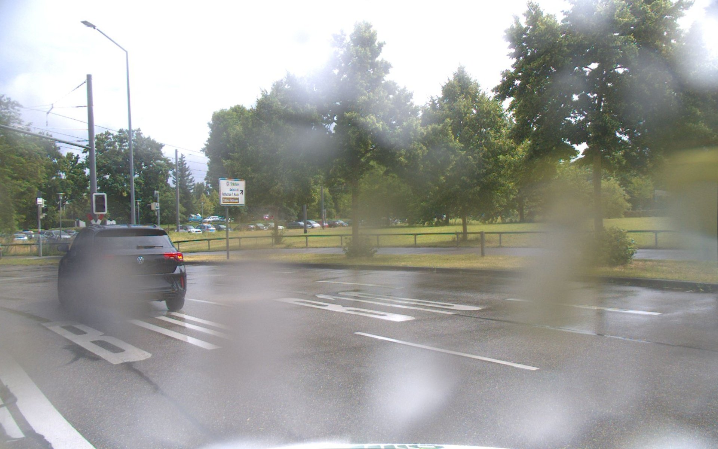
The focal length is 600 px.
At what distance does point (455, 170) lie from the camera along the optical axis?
29602 millimetres

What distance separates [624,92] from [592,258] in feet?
14.7

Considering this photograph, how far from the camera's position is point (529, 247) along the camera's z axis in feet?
87.0

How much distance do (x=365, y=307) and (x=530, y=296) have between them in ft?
11.1

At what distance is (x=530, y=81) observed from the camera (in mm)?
16789

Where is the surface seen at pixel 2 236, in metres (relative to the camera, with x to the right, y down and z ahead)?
(-30.23, 1.23, 50.43)

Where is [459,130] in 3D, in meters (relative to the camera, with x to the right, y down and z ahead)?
(4.71, -4.29, 29.93)

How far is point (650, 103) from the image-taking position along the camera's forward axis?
15.9m

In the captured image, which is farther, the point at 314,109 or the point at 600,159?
the point at 314,109

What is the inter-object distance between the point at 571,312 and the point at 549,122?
8.89 metres

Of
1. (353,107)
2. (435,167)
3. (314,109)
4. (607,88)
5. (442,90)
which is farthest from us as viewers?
(442,90)

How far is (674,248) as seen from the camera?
22.1 m

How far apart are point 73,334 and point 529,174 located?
14.4m

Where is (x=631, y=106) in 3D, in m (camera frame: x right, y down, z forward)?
(7.22, -2.94, 16.38)

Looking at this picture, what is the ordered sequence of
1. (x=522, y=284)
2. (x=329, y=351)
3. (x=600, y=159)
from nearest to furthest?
(x=329, y=351) < (x=522, y=284) < (x=600, y=159)

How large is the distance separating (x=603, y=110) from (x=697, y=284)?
5.17m

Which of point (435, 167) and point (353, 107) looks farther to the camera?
point (435, 167)

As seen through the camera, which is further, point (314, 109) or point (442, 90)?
point (442, 90)

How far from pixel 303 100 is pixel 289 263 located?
238 inches

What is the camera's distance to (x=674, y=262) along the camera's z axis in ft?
56.8

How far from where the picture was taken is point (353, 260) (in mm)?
23261

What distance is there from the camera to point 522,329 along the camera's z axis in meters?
8.55

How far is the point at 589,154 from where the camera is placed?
62.2 ft
